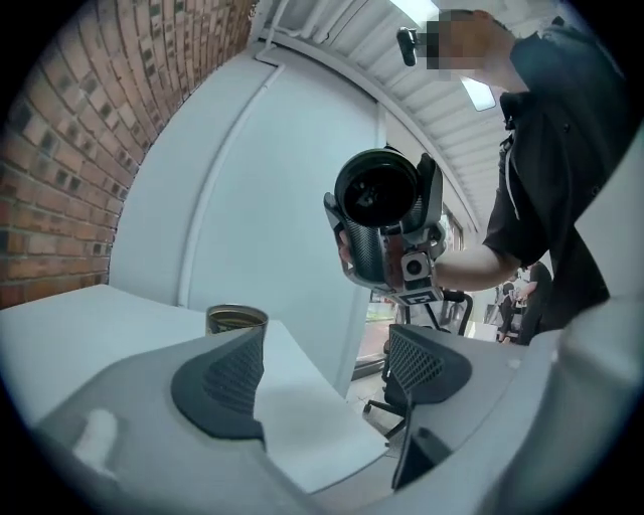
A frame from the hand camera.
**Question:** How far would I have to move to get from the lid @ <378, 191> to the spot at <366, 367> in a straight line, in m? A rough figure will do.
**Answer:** roughly 1.70 m

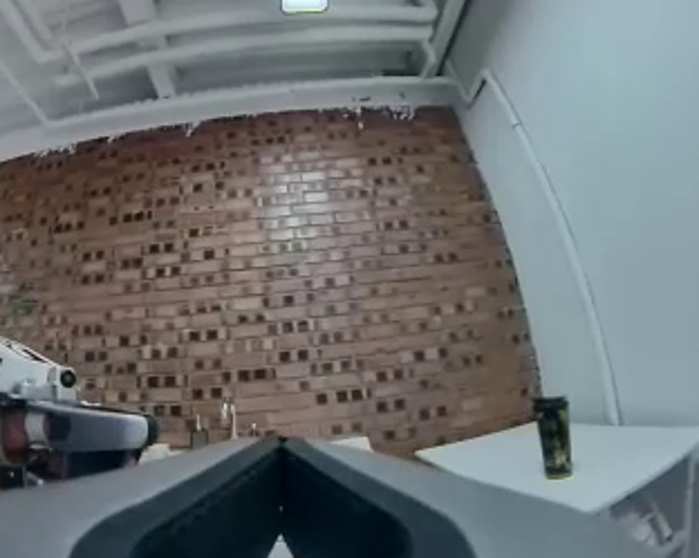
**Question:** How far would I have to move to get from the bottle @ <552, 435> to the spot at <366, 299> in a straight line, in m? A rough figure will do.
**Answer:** roughly 0.87 m

